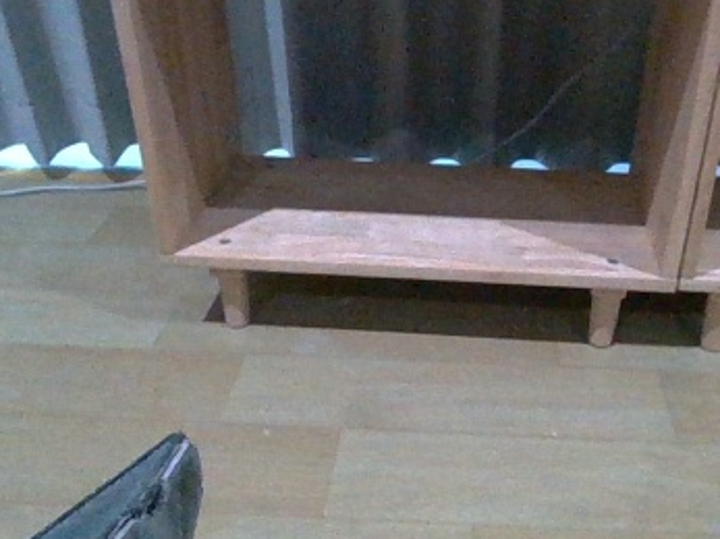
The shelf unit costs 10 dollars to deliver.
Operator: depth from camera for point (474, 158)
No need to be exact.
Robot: Depth: 122 cm.
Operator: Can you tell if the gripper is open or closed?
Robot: No, too little of the gripper can be seen clearly to tell if it is open or closed.
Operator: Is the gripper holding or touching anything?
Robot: No, the gripper doesn't appear to be holding or touching anything.
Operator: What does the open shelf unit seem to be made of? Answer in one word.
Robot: Wood
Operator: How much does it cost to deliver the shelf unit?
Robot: 10 dollars
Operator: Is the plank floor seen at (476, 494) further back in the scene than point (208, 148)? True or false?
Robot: false
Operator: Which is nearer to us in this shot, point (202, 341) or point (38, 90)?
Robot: Point (202, 341), by the look of it.
